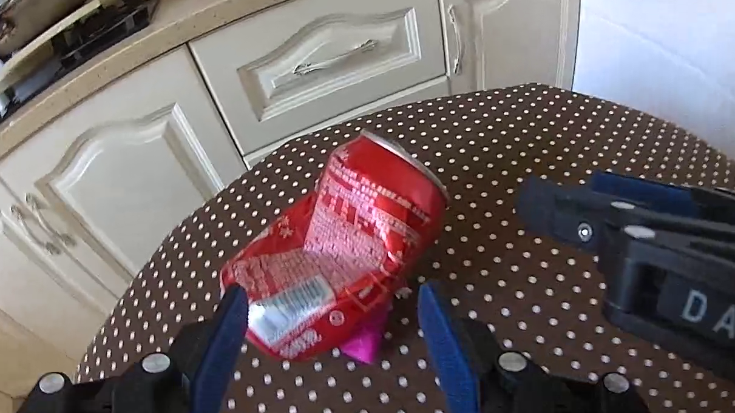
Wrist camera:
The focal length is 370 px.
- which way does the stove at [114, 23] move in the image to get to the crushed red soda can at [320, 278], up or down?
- Down.
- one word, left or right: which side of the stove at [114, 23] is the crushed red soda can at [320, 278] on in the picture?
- Right.
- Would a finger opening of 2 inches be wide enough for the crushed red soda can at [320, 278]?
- Nope.
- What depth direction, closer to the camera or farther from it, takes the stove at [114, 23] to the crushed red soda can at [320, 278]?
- Closer.
